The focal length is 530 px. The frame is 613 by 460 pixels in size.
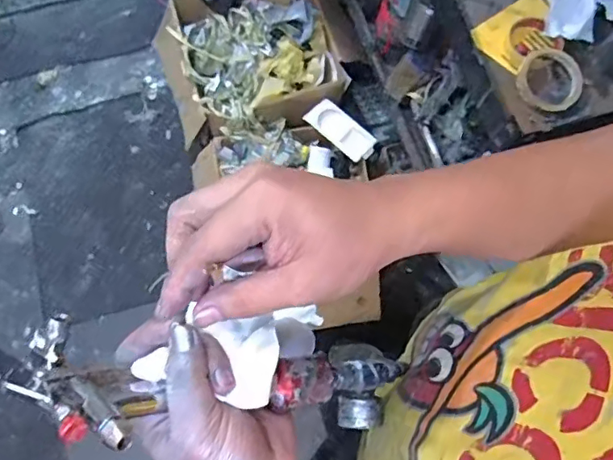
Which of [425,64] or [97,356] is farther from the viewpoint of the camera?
[97,356]

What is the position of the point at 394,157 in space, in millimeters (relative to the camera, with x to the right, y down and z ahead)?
(221, -180, 1323)

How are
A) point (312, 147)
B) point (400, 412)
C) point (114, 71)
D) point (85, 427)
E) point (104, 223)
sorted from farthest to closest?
point (114, 71), point (104, 223), point (312, 147), point (400, 412), point (85, 427)

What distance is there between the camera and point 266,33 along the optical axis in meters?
1.271

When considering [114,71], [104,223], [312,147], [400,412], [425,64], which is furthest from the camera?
[114,71]

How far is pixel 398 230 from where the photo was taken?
30.3 cm

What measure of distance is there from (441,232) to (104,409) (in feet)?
0.683

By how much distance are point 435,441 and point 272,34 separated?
113.3 cm

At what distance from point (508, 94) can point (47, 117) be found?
1.250 m

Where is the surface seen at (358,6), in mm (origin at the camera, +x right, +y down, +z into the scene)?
(109, -469, 1113)

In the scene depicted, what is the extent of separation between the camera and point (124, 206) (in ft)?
4.617

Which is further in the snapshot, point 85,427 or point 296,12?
point 296,12

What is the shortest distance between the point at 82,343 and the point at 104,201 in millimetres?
372

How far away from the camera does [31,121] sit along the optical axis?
1491mm

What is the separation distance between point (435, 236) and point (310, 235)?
8.6cm

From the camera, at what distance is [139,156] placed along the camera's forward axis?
145.0cm

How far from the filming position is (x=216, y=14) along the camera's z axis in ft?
4.200

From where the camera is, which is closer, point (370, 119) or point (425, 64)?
point (425, 64)

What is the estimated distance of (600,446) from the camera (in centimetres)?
23.5

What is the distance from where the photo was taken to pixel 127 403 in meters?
0.282

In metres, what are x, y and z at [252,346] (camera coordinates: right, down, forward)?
(-0.034, 0.072, 0.326)

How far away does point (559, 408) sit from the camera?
0.881 feet

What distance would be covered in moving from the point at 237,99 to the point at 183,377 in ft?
3.338
